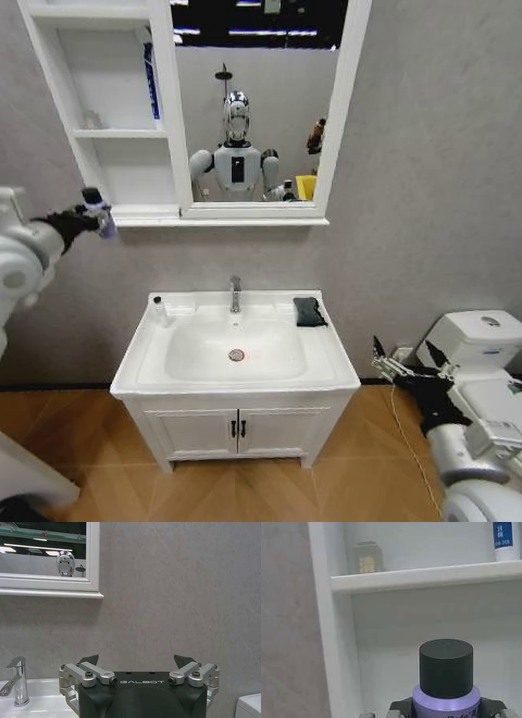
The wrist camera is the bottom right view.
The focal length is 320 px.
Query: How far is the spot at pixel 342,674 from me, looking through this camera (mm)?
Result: 339 mm.
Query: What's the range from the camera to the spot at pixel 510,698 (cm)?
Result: 39.5 cm.
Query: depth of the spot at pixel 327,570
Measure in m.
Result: 0.329 m.
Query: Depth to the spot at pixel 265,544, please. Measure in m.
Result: 0.436 m.
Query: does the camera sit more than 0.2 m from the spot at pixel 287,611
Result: Yes.
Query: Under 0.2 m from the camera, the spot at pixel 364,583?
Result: No.
